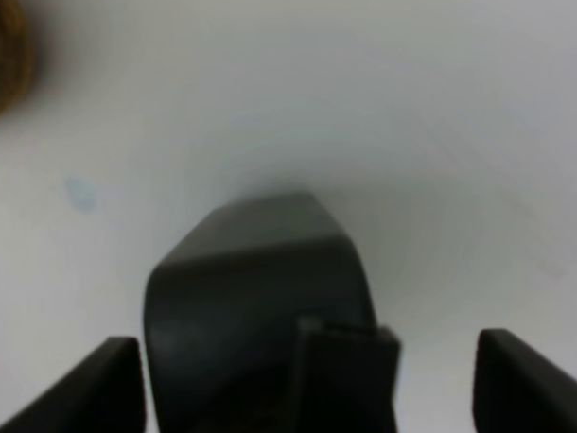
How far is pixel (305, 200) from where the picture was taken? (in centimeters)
16.0 cm
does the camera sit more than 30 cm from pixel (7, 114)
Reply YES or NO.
NO
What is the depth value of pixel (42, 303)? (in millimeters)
185 mm
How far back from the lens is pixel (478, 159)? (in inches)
7.3 in
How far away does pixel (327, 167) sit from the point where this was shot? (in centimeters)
18.3 cm
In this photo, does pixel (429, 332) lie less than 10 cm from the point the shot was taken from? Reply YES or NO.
NO
